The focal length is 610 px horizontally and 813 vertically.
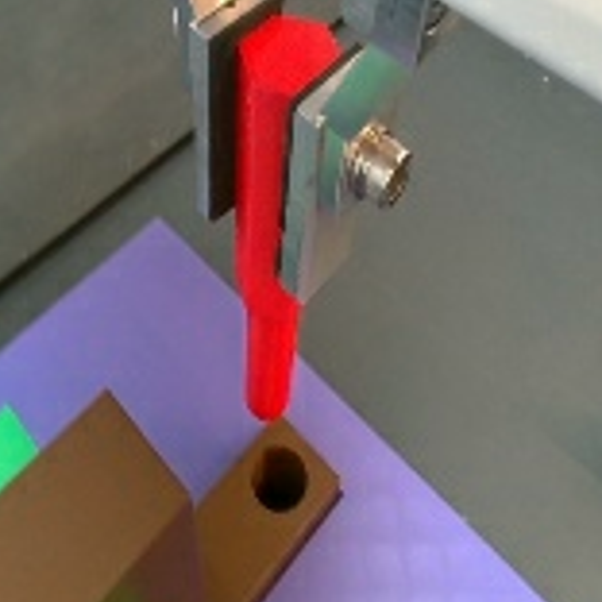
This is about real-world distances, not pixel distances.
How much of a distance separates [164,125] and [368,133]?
0.286 m

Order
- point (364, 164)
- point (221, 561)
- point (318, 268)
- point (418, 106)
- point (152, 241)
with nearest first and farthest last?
point (364, 164) → point (318, 268) → point (221, 561) → point (152, 241) → point (418, 106)

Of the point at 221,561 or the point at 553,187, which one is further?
the point at 553,187

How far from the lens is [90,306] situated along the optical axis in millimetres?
251

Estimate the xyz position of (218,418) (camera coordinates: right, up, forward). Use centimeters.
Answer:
(-3.2, -3.3, 22.6)

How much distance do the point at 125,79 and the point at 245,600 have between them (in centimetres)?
26.5

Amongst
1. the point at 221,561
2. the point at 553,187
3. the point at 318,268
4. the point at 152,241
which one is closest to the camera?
the point at 318,268

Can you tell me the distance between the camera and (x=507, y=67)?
45.5 centimetres

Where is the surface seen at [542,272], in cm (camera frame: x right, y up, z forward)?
(13.2, 1.1, 35.1)

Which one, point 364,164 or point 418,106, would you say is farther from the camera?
point 418,106

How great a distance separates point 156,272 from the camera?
262 millimetres

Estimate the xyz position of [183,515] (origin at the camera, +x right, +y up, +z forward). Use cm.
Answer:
(-2.5, -3.3, 12.3)

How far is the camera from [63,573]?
112 mm

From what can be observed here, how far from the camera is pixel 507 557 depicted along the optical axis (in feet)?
0.862

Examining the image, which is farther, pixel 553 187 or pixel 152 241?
pixel 553 187

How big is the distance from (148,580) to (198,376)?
11.6 centimetres

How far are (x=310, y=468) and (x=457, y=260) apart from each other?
0.585 feet

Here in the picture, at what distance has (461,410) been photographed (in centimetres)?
30.0

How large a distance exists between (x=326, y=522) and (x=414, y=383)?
11.3cm

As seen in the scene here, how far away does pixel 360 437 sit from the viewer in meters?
0.226

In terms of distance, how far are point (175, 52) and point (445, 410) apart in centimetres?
23.4

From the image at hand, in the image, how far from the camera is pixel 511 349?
1.054 feet

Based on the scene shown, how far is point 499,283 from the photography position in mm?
344
